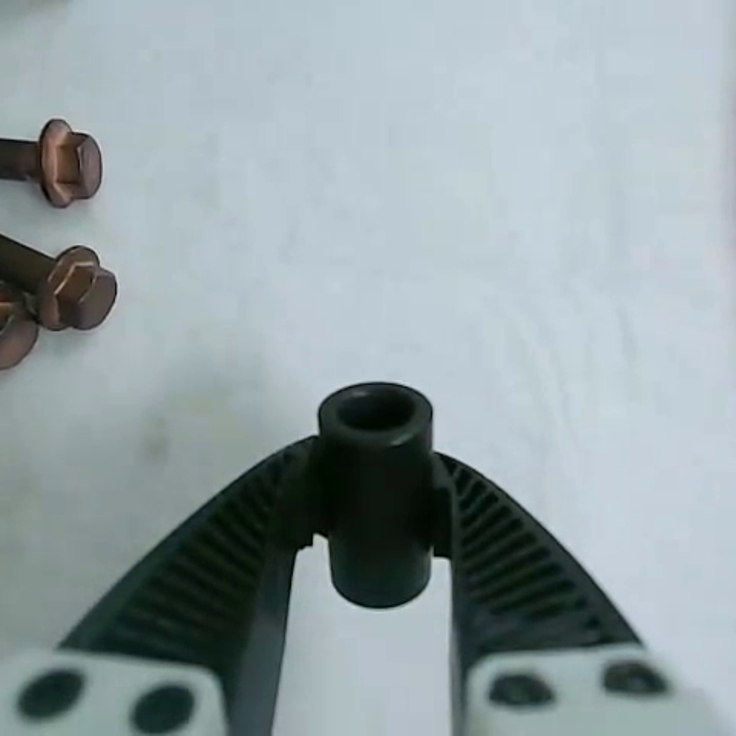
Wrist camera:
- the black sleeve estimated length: 4.2 cm
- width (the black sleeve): 2.1 cm
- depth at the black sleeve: 11.8 cm
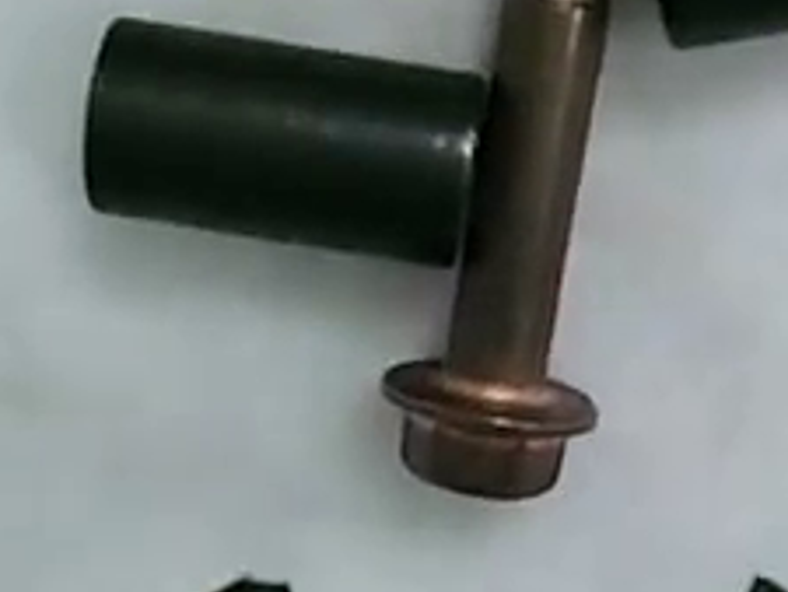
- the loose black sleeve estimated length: 3.4 cm
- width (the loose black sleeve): 1.8 cm
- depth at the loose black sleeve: 14.0 cm
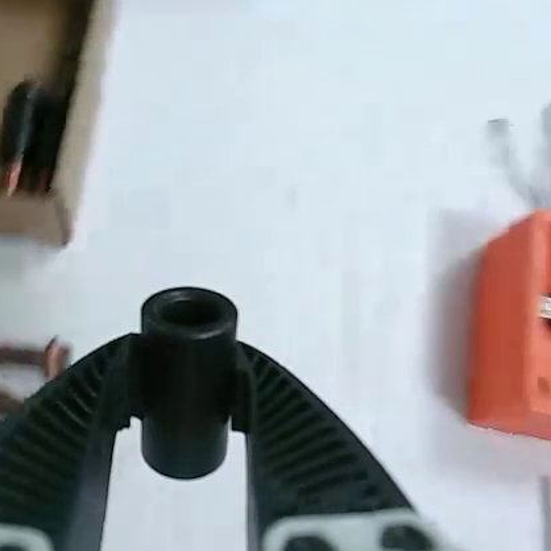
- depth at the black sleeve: 13.1 cm
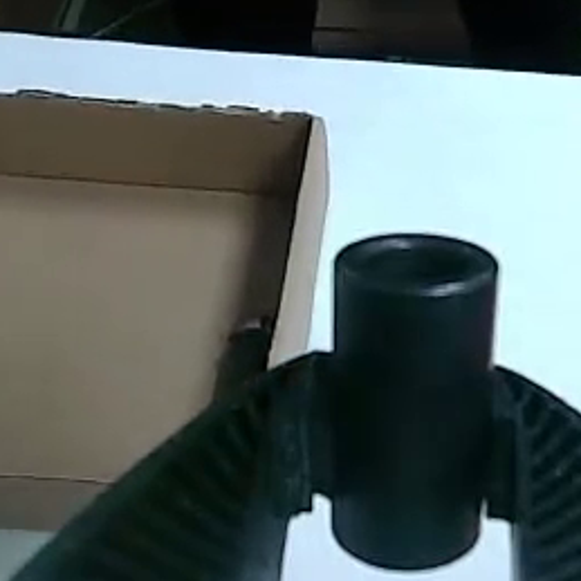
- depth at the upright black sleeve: 13.4 cm
